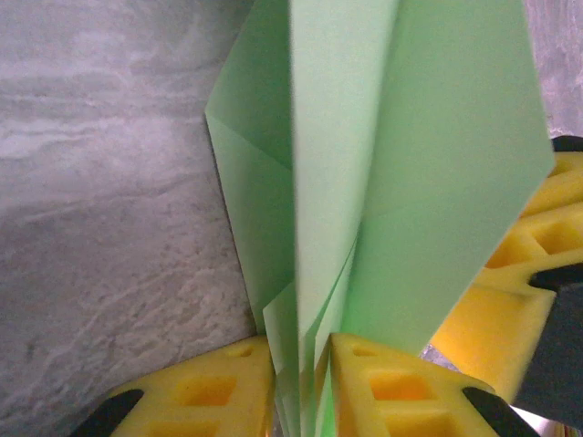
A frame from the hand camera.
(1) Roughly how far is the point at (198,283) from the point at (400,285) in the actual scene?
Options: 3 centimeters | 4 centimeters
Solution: 4 centimeters
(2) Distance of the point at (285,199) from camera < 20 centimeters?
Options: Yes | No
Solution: Yes
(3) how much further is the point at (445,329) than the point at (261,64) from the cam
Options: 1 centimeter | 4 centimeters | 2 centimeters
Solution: 2 centimeters
